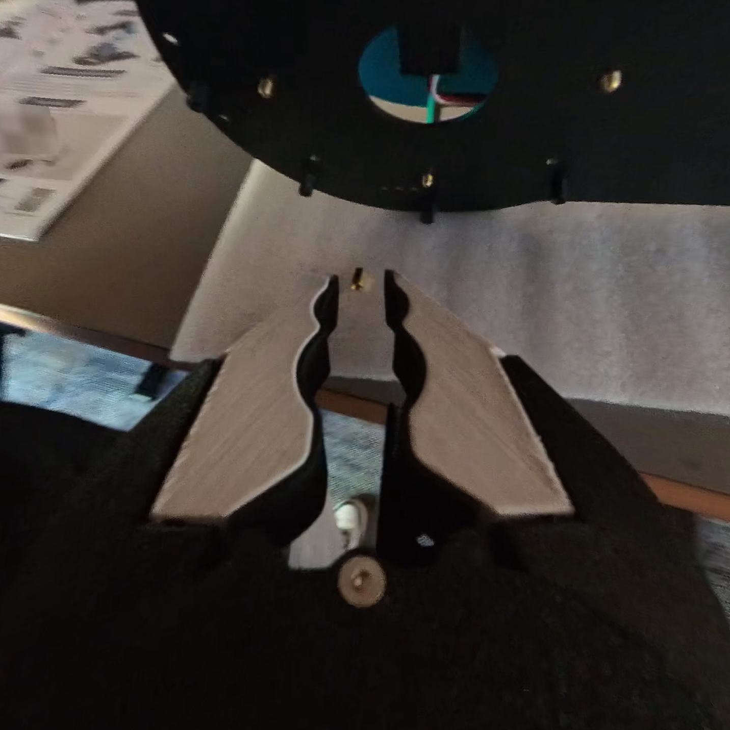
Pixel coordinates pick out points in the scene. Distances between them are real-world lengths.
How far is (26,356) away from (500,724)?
6.851ft

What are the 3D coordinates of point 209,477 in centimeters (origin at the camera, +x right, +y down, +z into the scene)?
(-2.6, 1.8, 7.1)

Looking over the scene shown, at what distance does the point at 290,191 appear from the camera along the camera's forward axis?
0.686ft

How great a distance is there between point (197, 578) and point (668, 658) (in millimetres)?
58

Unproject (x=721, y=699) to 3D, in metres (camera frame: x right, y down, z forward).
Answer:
(0.039, 0.036, 0.049)

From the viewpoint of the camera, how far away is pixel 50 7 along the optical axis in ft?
1.283

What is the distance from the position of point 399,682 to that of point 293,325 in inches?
2.97

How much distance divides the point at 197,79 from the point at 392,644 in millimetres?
149

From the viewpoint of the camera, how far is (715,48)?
89 millimetres

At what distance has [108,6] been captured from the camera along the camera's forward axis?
37.5 centimetres

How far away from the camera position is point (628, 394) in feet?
0.455

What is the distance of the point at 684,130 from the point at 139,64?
1.278ft

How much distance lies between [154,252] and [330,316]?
141 millimetres

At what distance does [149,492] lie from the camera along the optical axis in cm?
6.9

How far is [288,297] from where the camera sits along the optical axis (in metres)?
0.181

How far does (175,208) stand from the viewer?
0.226 metres

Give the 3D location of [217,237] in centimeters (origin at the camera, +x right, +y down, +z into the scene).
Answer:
(-7.8, -6.8, 20.9)

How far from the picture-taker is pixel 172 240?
215 millimetres
